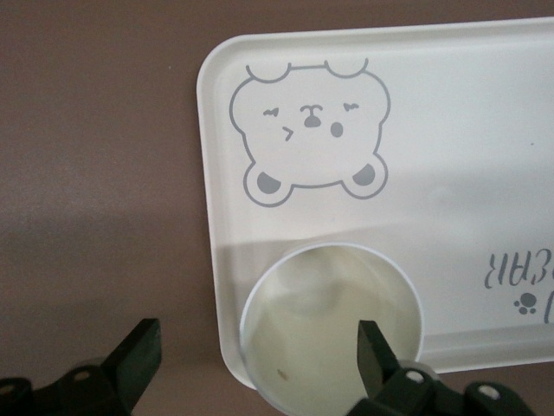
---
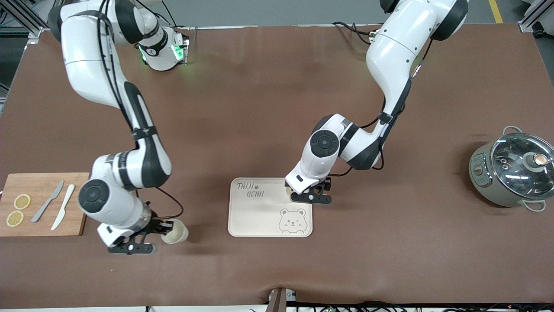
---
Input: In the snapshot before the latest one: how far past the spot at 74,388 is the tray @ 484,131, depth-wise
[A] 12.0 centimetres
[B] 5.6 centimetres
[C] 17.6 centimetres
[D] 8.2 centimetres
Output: A
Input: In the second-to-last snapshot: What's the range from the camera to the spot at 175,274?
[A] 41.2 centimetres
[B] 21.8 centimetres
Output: B
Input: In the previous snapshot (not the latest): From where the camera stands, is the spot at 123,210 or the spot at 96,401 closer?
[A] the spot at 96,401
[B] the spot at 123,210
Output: A
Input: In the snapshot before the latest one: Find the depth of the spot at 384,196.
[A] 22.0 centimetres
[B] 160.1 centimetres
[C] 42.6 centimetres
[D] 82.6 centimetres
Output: A
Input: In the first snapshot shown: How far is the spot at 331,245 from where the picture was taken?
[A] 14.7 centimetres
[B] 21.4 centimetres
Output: B
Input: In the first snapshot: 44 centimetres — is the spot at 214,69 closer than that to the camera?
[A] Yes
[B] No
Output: A
